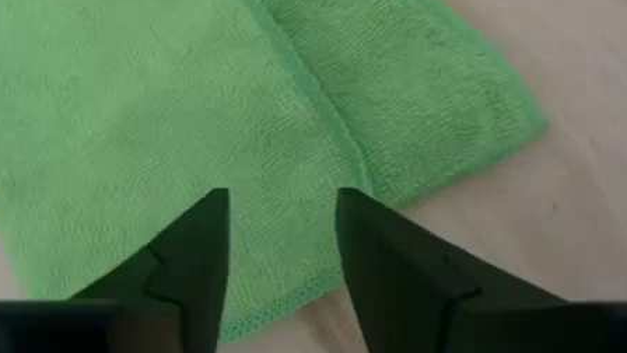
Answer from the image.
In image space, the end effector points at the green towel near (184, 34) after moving up.
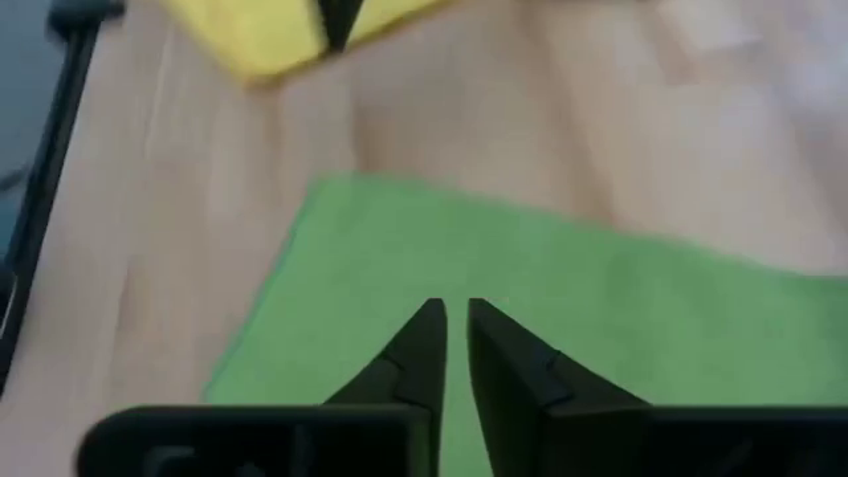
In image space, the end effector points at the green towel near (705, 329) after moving down.
